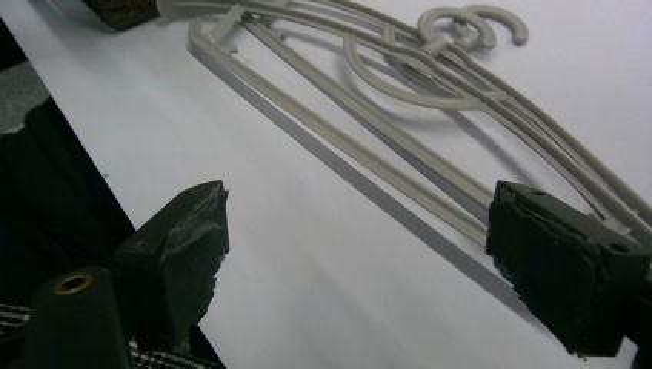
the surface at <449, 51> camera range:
0.269 m
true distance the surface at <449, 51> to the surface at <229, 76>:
0.178 m
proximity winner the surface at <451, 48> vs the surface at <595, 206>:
The surface at <595, 206>
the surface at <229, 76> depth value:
0.264 m
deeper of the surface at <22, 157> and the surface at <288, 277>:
The surface at <22, 157>
